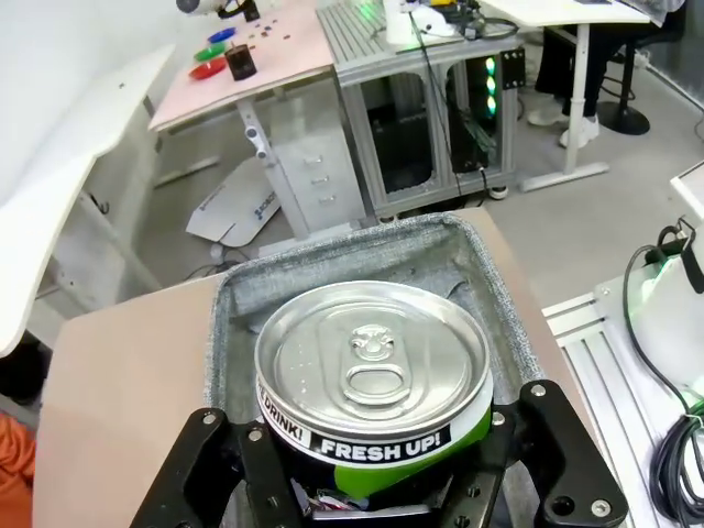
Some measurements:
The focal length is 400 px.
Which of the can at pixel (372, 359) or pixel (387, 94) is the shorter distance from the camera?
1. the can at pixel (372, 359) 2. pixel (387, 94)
1. the can at pixel (372, 359)

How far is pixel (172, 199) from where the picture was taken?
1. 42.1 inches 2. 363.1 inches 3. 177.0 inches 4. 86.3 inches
4. 86.3 inches

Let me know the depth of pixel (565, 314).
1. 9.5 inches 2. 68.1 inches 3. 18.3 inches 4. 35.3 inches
3. 18.3 inches

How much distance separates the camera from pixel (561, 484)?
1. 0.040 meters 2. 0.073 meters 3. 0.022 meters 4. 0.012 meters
2. 0.073 meters

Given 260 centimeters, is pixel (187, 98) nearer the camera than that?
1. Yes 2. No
1. Yes

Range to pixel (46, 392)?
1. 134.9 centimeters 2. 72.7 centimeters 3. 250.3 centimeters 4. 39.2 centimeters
4. 39.2 centimeters

